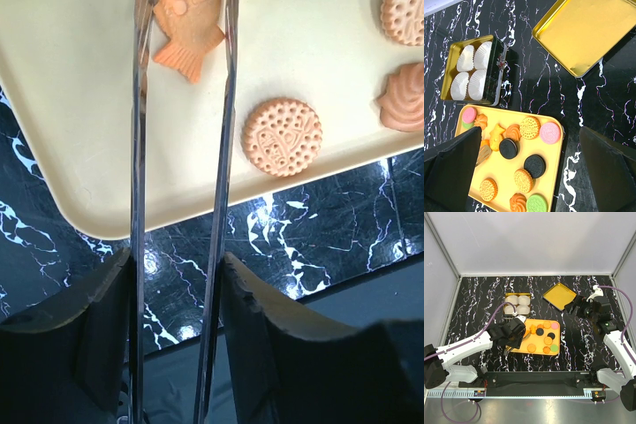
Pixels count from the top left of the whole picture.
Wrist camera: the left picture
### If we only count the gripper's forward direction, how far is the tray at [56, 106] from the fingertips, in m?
0.103 m.

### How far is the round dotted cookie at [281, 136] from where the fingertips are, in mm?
110 mm.

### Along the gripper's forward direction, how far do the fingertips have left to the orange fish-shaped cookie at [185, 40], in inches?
4.6 in.

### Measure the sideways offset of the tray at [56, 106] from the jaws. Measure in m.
Left by 0.074 m.

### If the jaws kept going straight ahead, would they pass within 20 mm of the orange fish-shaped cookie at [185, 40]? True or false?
False.

